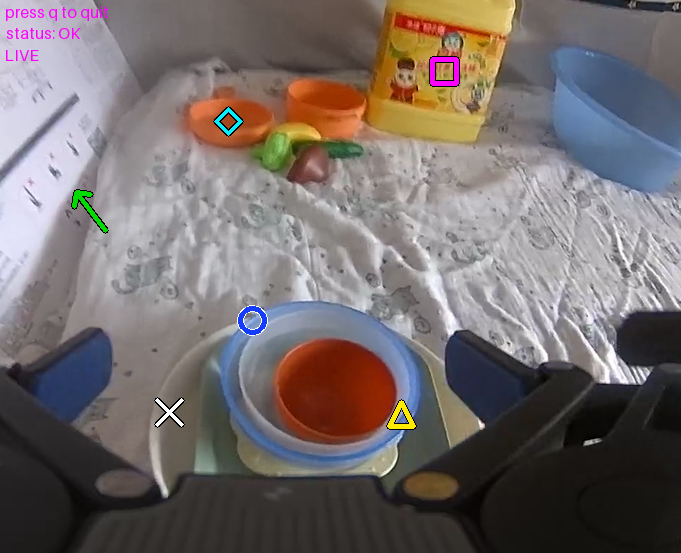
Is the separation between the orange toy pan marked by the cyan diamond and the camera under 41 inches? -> Yes.
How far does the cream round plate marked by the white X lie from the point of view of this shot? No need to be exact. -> Its depth is about 11 inches.
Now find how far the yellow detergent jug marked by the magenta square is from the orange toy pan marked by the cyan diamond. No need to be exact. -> Around 10 inches, point to point.
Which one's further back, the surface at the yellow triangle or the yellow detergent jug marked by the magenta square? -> The more distant is the yellow detergent jug marked by the magenta square.
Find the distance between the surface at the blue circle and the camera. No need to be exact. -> The depth is 11 inches.
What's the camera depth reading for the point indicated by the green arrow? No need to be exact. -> It's 18 inches away.
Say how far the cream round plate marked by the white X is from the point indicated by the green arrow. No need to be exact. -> Looks like 11 inches.
